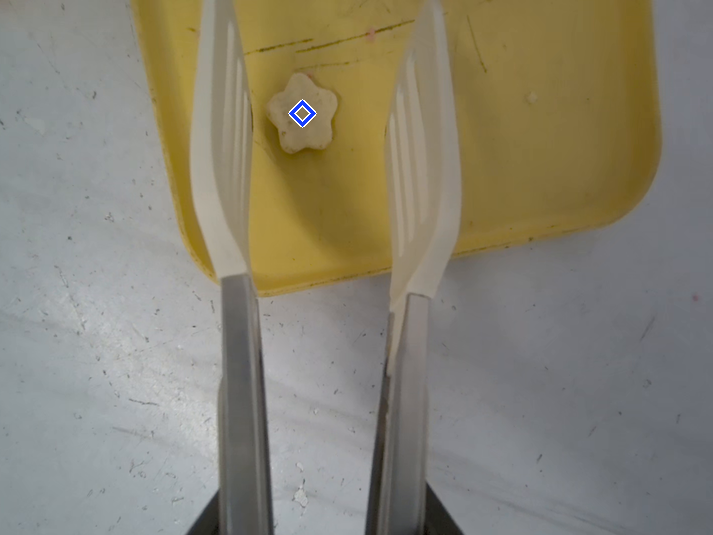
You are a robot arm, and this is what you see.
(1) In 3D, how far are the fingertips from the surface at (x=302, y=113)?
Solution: 13.8 centimeters
